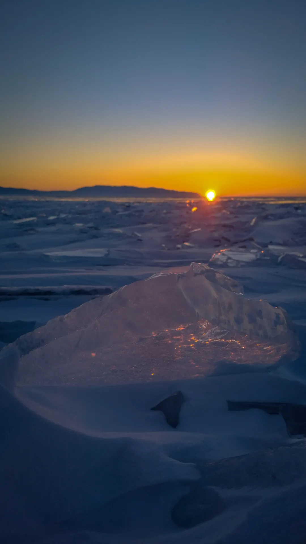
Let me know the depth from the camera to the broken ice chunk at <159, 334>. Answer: roughly 34.3 inches
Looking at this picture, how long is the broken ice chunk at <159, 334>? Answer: roughly 23.6 inches
